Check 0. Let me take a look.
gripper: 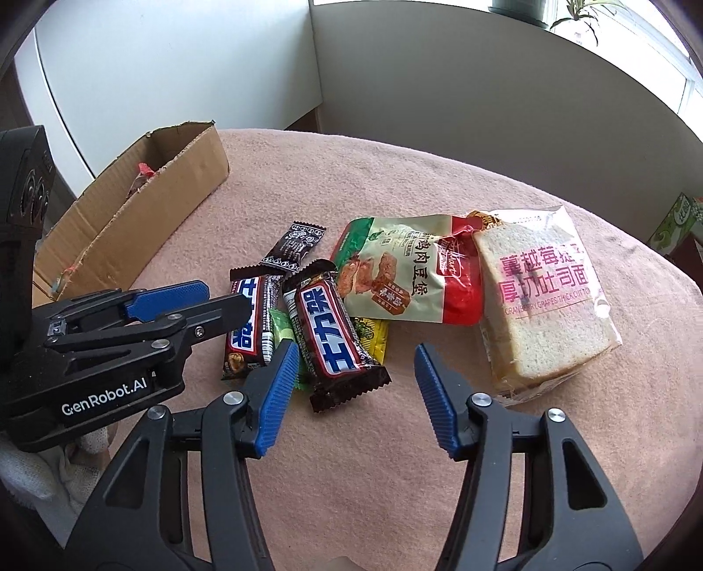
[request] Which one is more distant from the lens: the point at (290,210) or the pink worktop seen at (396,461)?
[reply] point at (290,210)
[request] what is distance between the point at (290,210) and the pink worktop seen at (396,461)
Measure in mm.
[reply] 196
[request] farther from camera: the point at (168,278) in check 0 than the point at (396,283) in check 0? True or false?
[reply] True.
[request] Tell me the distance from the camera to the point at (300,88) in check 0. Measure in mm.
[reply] 568
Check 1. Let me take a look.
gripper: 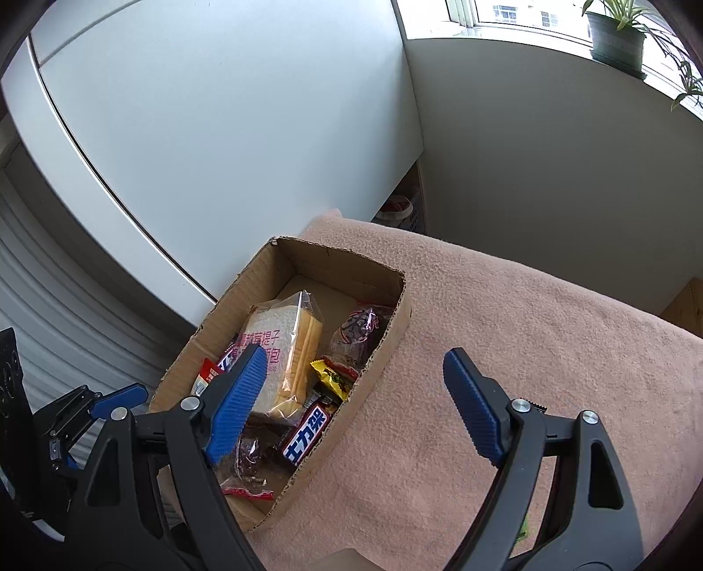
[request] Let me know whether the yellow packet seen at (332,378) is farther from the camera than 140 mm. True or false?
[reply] True.
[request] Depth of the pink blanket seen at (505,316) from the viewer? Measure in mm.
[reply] 226
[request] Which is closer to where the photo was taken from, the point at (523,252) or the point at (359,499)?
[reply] point at (359,499)
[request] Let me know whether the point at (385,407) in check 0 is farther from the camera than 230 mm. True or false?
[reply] False.
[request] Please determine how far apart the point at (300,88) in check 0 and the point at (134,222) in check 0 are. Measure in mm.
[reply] 601
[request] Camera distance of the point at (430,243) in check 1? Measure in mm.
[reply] 302
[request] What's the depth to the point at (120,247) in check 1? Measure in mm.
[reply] 180
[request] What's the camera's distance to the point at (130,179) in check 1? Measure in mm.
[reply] 173
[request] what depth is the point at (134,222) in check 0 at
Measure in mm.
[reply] 166
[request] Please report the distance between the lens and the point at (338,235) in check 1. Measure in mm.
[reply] 351
